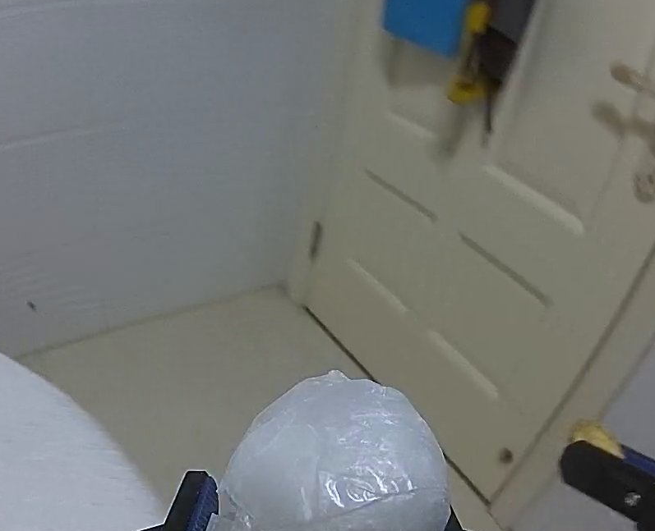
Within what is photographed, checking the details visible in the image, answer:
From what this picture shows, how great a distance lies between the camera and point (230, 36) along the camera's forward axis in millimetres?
858

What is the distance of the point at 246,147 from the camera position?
95.8 centimetres

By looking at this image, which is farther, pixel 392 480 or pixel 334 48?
pixel 334 48

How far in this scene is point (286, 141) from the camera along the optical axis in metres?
0.987

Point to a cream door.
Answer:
(555, 180)

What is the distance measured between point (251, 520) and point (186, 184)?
914 millimetres

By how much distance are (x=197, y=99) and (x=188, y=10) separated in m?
0.172

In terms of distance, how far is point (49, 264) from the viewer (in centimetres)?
89.2

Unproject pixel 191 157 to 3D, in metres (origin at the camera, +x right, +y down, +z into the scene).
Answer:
(-0.253, -0.209, 0.926)

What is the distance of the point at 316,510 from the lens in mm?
86

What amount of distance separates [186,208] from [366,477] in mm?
926

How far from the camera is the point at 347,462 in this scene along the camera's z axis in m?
0.094

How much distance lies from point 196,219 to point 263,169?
163mm

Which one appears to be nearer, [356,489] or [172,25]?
[356,489]

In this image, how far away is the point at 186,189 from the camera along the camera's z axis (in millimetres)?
946

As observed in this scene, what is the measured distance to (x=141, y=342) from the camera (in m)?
1.048

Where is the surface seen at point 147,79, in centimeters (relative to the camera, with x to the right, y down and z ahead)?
(-31.4, -34.3, 83.3)
